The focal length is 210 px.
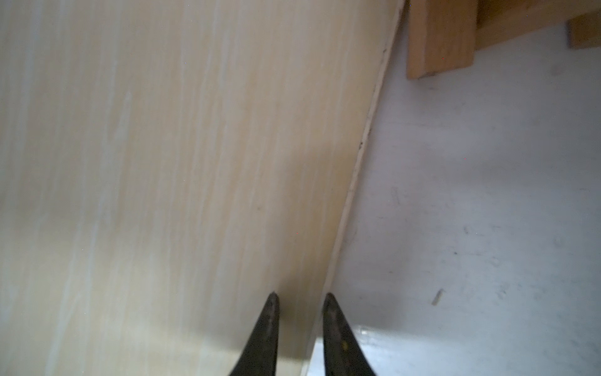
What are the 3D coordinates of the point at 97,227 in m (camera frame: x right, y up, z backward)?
(-0.094, -0.019, -0.098)

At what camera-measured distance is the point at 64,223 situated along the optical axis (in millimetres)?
99

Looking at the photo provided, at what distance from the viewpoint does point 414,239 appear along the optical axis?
0.089m

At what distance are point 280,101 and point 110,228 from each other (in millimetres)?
96

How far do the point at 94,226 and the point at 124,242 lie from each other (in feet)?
0.053

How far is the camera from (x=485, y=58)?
82 mm

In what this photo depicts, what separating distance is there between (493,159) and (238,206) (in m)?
0.107

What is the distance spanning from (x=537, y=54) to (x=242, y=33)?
11.5 centimetres

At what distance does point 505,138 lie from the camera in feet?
0.275

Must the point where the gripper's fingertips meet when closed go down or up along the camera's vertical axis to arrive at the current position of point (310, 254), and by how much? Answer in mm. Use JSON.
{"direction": "up", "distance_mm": 22}

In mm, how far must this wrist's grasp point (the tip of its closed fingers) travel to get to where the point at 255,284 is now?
22

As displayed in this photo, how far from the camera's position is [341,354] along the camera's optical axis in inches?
2.51

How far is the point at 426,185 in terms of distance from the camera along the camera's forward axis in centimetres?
8.7

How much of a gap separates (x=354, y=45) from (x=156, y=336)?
15.1 cm

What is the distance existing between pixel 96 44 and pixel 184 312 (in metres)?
0.119

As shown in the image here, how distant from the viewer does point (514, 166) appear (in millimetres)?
84

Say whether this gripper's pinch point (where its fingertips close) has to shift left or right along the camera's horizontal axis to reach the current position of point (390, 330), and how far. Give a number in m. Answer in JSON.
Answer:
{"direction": "right", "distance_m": 0.040}

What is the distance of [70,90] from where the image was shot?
9.4 centimetres

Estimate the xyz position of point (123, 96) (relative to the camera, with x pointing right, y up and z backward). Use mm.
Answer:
(-77, 36, -93)

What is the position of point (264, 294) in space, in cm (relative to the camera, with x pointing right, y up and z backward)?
(-1.6, -4.7, -9.5)

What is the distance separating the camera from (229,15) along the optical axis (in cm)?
8.7

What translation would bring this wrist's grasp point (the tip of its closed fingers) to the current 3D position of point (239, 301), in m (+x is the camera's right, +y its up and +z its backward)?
(-0.027, 0.000, -0.001)
